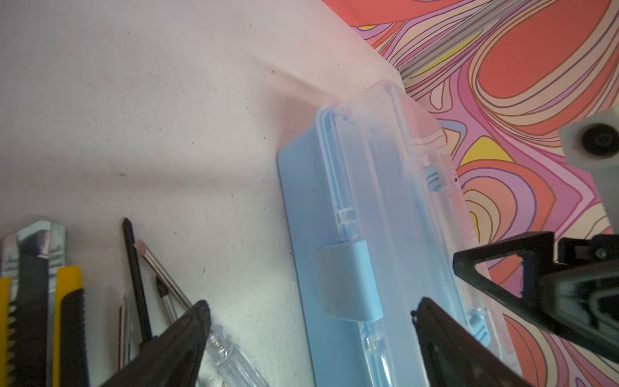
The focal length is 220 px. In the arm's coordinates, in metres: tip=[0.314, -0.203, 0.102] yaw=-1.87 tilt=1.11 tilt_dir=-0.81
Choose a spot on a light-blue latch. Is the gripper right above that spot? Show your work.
Light-blue latch: pixel (347, 281)
Spot straight below the gripper: (219, 309)
Error right in the image ≈ 0.056 m
Error up in the image ≈ 0.016 m
Image right, in the arm's axes = (cos(yaw), sin(yaw)) = (cos(-1.87), sin(-1.87)) = (-0.295, -0.956)
Image up, in the arm's axes = (-sin(yaw), cos(yaw)) = (0.956, -0.295)
Move = error right × image right + error up × image up = 0.056 × (-0.295, -0.956) + 0.016 × (0.956, -0.295) = (-0.001, -0.058) m
New position = tip + move = (0.314, -0.203) + (-0.001, -0.058) = (0.313, -0.261) m
Length of the move = √((-0.001)² + (-0.058)²) = 0.058 m
Lined up (within 0.02 m)? 0.058 ≥ 0.02, so no
